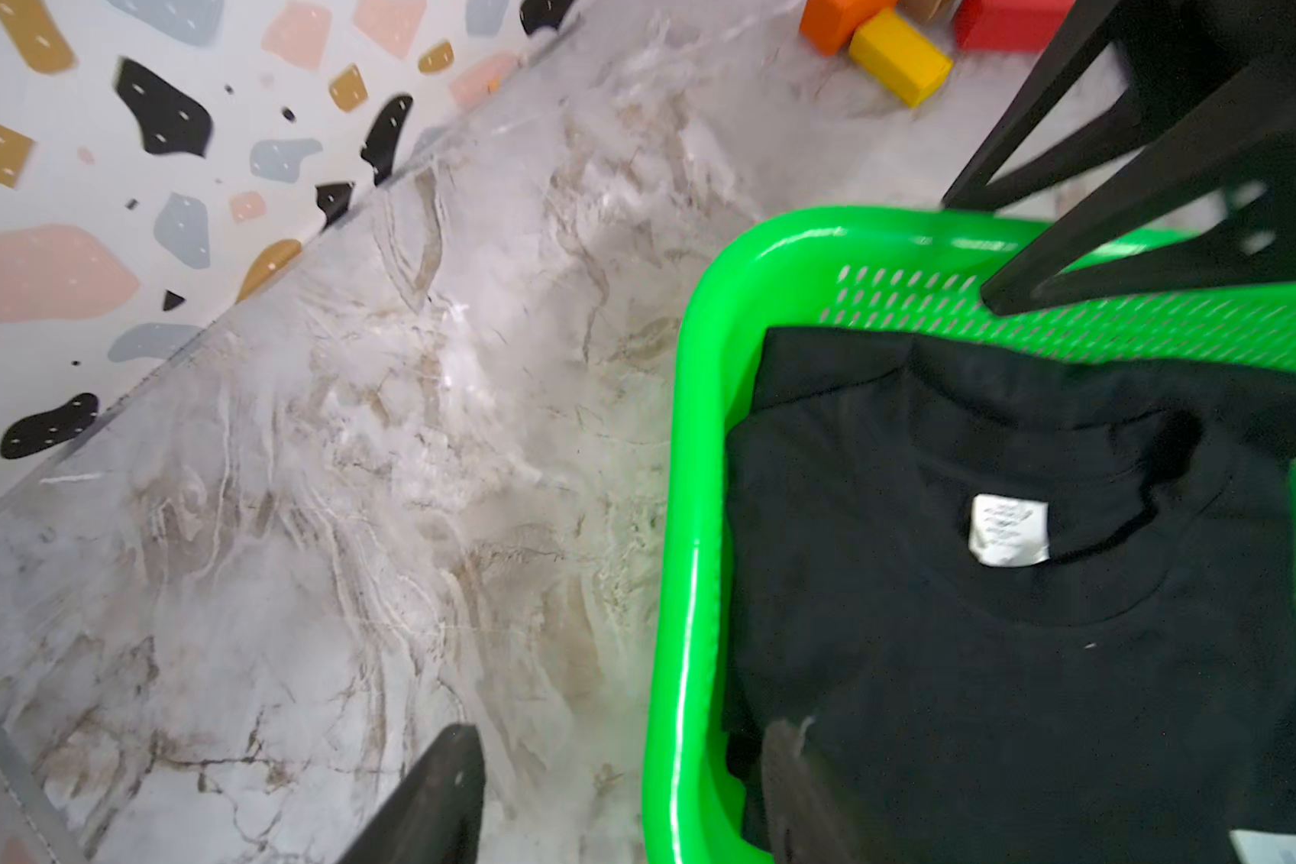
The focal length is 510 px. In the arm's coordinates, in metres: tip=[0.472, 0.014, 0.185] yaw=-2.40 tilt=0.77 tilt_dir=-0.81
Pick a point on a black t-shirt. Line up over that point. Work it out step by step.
Black t-shirt: pixel (1069, 715)
Going straight down, the gripper lands at: (638, 670)
Offset right in the picture: about 0.182 m
Offset up in the picture: about -0.016 m
Picture right, in the arm's axes = (cos(yaw), sin(yaw)) = (cos(-2.40), sin(-2.40)) = (-0.737, -0.675)
Picture up, in the arm's axes = (-sin(yaw), cos(yaw)) = (0.675, -0.737)
Move = offset right * picture right + offset up * picture up = 0.182 * (-0.737, -0.675) + (-0.016) * (0.675, -0.737) = (-0.145, -0.111) m
Goal = tip + move = (0.472, 0.014) + (-0.145, -0.111) = (0.327, -0.097) m
Length of the move = sqrt((-0.145)^2 + (-0.111)^2) = 0.183 m
Already lined up (within 0.02 m)? 0.183 >= 0.02, so no
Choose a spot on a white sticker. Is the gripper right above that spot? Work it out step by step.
White sticker: pixel (1008, 524)
Going straight down, the gripper lands at: (638, 670)
Offset right in the picture: about 0.173 m
Offset up in the picture: about 0.060 m
Picture right, in the arm's axes = (cos(yaw), sin(yaw)) = (cos(-2.40), sin(-2.40)) = (-0.737, -0.675)
Picture up, in the arm's axes = (-sin(yaw), cos(yaw)) = (0.675, -0.737)
Move = offset right * picture right + offset up * picture up = 0.173 * (-0.737, -0.675) + 0.060 * (0.675, -0.737) = (-0.087, -0.161) m
Goal = tip + move = (0.472, 0.014) + (-0.087, -0.161) = (0.385, -0.147) m
Length of the move = sqrt((-0.087)^2 + (-0.161)^2) = 0.183 m
Lined up (within 0.02 m)? 0.183 >= 0.02, so no
